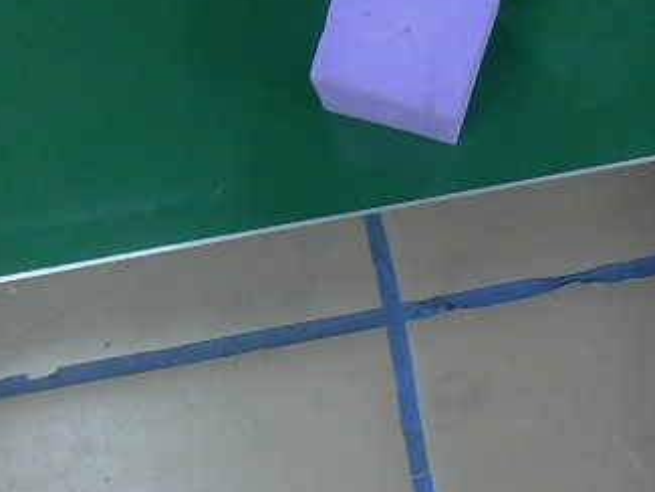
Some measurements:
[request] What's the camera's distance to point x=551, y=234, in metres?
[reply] around 0.472m
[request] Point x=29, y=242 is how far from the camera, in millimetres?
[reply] around 406mm
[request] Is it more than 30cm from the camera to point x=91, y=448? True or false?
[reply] true
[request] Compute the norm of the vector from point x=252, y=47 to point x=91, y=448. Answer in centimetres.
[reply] around 22.5cm
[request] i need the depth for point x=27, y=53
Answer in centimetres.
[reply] around 40.9cm
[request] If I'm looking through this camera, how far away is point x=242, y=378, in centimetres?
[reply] around 48.2cm
